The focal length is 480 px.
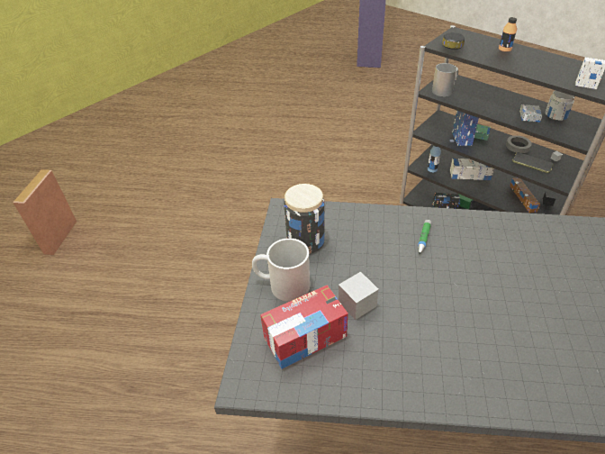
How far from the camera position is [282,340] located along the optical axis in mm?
857

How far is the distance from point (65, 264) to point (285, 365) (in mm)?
1660

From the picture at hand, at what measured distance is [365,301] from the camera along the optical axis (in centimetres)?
95.4

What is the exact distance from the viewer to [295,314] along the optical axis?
2.941 feet

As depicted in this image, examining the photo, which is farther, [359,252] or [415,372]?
[359,252]

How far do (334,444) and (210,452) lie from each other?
0.402 m

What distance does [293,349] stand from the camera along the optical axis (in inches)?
34.65

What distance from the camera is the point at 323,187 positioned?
8.337ft

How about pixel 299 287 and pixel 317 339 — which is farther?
pixel 299 287

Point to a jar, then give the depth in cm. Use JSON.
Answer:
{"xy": [305, 215], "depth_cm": 102.2}

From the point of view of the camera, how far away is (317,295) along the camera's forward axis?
92.6 cm

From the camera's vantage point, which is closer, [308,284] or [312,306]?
[312,306]

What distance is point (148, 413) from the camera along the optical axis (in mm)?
1689

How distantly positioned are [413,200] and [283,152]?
824 millimetres

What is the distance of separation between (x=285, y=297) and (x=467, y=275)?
16.00 inches

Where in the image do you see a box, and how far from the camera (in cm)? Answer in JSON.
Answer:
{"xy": [304, 326], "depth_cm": 87.7}

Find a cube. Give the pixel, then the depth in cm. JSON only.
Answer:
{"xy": [357, 295], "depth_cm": 94.6}

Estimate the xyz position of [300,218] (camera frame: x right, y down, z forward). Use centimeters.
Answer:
(-0.4, -1.8, 102.9)

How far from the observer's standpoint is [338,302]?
2.995 feet

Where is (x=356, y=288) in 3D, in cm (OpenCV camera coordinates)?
(11.0, 12.4, 95.9)

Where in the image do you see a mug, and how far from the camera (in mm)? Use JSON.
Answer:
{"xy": [286, 277], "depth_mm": 963}
